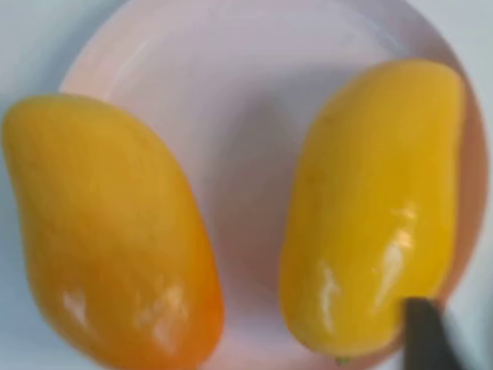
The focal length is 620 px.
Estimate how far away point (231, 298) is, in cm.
27.4
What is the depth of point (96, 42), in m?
0.273
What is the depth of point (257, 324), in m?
0.273
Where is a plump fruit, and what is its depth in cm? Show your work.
Pixel: (124, 279)
Edges: (25, 251), (200, 216)
Apparent size = √((200 - 25)² + (251 - 216)²) = 178 px
True size ≈ 6.4 cm
Depth = focal length · true size / apparent size = 620 · 6.4 / 178 = 22.3 cm
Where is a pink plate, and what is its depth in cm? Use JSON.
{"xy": [226, 55], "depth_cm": 27.8}
